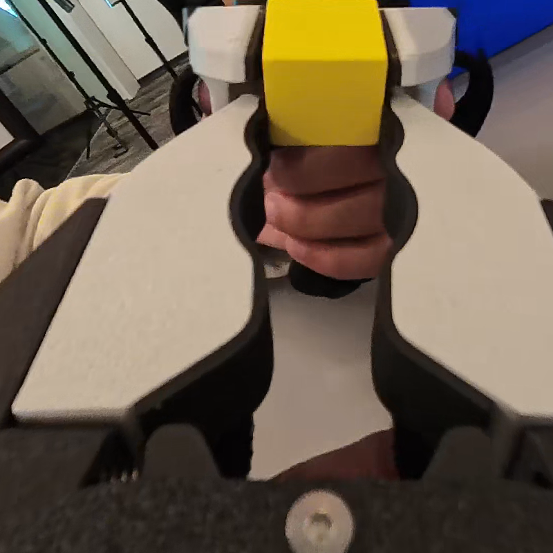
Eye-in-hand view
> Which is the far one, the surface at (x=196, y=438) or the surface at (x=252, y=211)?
the surface at (x=252, y=211)
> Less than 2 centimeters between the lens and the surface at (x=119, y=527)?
no
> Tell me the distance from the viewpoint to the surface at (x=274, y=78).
roughly 10.8 centimeters
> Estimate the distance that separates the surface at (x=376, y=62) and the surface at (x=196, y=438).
roughly 7.6 centimeters
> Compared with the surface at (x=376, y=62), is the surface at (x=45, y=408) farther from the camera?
no
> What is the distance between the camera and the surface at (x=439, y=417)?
roughly 7.4 centimeters
